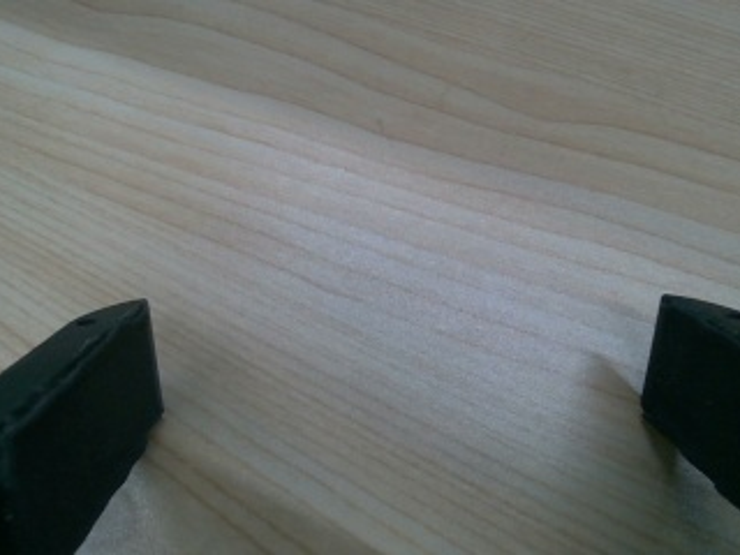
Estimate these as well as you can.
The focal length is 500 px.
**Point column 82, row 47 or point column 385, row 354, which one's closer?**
I'd say point column 385, row 354.

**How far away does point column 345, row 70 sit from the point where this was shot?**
It's about 13.9 centimeters away.

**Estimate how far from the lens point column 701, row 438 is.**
The depth is 7.5 centimeters.

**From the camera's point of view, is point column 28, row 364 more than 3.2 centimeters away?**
Yes

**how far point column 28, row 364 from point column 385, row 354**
Roughly 6.1 centimeters in a straight line.

